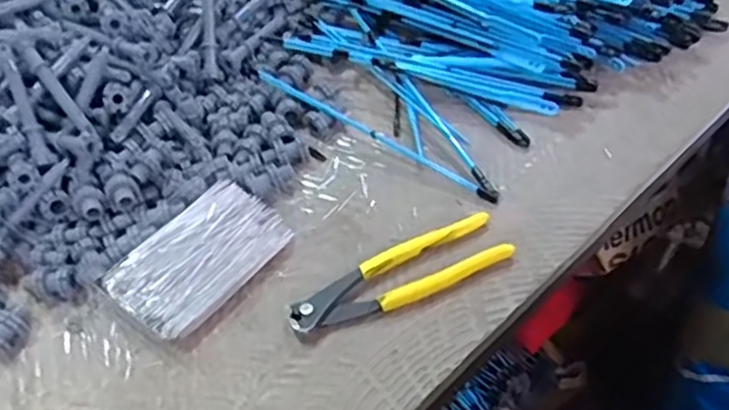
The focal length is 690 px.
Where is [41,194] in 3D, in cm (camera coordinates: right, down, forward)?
(-24.6, -0.6, 54.8)

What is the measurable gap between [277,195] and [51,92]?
0.191m

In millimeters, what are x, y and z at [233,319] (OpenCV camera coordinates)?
(-92, 83, 495)

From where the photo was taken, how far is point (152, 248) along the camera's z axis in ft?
1.734

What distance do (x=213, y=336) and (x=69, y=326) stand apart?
111 mm

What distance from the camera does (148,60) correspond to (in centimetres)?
60.5

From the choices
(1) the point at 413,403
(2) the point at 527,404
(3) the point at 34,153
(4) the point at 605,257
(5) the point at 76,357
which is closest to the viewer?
(1) the point at 413,403

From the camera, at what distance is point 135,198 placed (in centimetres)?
55.2

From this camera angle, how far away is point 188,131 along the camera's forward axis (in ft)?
1.959

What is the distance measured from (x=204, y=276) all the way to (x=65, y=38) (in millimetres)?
253

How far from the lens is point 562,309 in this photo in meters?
0.878

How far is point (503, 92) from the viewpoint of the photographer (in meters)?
0.602

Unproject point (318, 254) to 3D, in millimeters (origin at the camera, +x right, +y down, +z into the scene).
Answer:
(-34, 40, 529)

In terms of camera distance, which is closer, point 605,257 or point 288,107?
point 288,107

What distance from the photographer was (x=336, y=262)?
0.521 meters

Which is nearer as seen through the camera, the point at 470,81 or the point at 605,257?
the point at 470,81

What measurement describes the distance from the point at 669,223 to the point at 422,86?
15.39 inches

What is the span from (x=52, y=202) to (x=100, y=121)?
7.7 cm

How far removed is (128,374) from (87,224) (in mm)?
133

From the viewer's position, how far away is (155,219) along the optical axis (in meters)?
0.549

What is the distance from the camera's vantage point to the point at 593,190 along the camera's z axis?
536 mm

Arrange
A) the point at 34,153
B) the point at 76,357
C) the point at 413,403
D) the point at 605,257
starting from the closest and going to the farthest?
the point at 413,403
the point at 76,357
the point at 34,153
the point at 605,257
